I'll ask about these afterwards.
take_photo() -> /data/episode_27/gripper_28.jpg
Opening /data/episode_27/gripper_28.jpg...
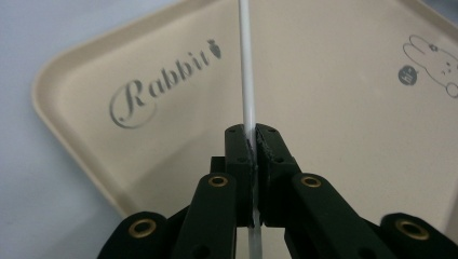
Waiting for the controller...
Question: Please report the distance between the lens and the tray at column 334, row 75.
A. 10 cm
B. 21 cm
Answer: B. 21 cm

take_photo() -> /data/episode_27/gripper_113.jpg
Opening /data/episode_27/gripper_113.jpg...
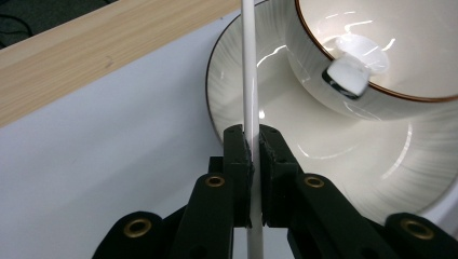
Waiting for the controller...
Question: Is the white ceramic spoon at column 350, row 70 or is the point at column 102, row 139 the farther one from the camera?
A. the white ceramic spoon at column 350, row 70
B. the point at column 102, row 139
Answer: B. the point at column 102, row 139

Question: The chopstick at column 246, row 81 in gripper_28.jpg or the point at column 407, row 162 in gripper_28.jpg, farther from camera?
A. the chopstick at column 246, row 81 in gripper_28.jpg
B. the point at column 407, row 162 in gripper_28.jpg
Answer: B. the point at column 407, row 162 in gripper_28.jpg

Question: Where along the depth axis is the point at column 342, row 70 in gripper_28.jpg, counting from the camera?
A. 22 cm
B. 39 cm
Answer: A. 22 cm

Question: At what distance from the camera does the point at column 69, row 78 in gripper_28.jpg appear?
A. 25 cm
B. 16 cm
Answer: B. 16 cm

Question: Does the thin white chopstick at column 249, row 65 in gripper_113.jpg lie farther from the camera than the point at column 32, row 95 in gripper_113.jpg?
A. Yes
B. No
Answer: B. No

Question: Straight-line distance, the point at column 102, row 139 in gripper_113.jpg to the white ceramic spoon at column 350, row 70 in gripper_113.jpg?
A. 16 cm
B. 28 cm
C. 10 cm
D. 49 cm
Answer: A. 16 cm

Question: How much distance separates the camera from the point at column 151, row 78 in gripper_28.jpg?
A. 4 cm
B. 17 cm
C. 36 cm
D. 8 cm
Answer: B. 17 cm

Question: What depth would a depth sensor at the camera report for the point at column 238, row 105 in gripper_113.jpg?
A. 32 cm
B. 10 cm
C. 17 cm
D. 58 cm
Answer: C. 17 cm

